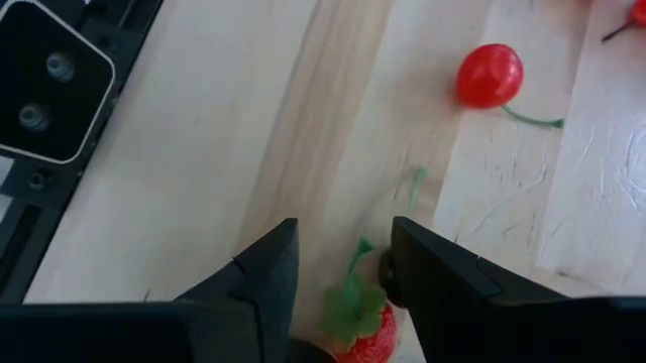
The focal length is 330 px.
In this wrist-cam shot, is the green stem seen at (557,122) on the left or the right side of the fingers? right
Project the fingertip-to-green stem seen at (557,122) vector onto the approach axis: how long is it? roughly 4.9 cm
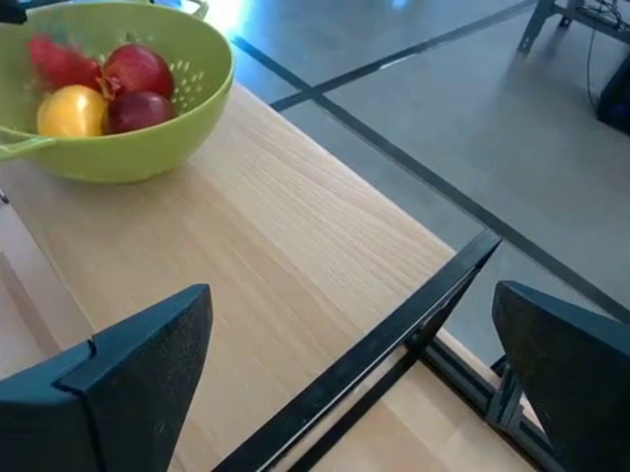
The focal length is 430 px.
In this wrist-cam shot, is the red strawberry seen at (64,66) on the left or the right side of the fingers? left
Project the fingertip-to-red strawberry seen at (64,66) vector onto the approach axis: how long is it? roughly 20.4 cm
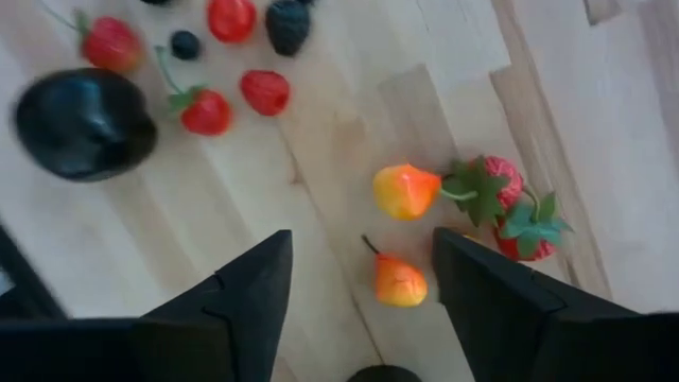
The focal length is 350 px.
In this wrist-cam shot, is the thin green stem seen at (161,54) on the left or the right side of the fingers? left
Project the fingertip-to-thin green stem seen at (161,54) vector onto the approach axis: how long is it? roughly 10.7 cm
